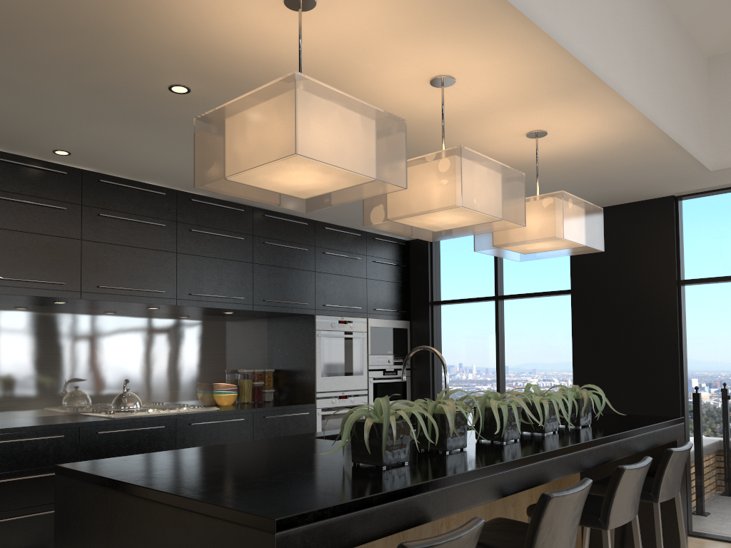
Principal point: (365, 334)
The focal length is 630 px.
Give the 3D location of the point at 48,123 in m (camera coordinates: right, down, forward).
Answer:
(-1.73, -1.16, 3.45)

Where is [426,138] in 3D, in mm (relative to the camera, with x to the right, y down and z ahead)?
(362, -1164, 3736)

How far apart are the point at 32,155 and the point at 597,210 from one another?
3.49 metres

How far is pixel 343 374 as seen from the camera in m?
6.04

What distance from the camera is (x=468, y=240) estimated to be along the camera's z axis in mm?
6514

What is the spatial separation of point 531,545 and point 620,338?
11.9ft

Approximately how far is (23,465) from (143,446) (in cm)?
80

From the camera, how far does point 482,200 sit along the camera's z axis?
8.80 ft

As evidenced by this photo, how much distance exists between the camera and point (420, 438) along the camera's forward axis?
244 centimetres

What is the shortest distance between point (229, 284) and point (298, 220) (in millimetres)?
989

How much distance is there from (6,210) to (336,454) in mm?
2851

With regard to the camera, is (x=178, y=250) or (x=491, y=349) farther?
(x=491, y=349)

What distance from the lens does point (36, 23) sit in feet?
7.99

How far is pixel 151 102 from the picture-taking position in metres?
3.19

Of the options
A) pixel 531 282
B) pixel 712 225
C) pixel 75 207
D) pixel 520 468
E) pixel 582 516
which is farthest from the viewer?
pixel 531 282

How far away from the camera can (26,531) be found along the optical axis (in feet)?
12.8

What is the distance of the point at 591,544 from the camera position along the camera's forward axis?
3.92 m

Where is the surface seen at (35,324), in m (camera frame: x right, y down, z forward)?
(-2.43, -0.07, 4.63)

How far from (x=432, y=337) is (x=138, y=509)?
5.13 meters

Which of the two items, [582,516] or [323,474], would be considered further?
[582,516]

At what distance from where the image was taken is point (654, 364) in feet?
16.9

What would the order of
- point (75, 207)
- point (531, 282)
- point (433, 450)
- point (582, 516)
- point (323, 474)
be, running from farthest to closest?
point (531, 282) → point (75, 207) → point (582, 516) → point (433, 450) → point (323, 474)
